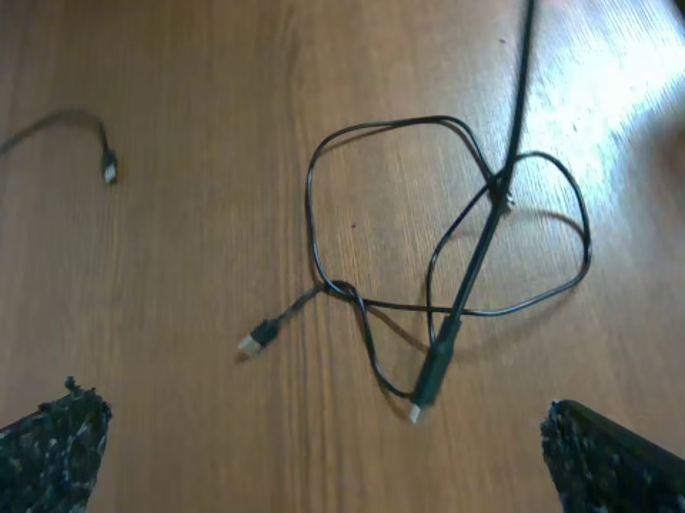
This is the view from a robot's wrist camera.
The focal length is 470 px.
Relative to the camera, the spot at <54, 234> sits at a depth of 41.4 centimeters.
Relative to the camera, the spot at <650, 107> sits at a depth of 33.9 centimeters.
Relative to the camera, the spot at <378, 170> sits at a depth of 36.7 centimeters.
Relative to the camera, the spot at <313, 317> sits at a depth of 33.5 centimeters.
Relative to the camera, the spot at <127, 59> sits at a depth of 47.7 centimeters.
